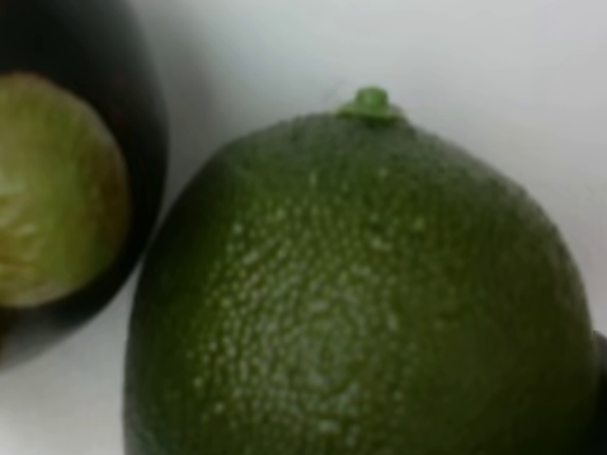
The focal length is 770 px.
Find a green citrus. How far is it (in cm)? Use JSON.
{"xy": [360, 286], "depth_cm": 7.7}
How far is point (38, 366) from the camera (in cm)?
14.5
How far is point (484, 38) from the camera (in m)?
0.13
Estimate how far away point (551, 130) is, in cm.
13.3
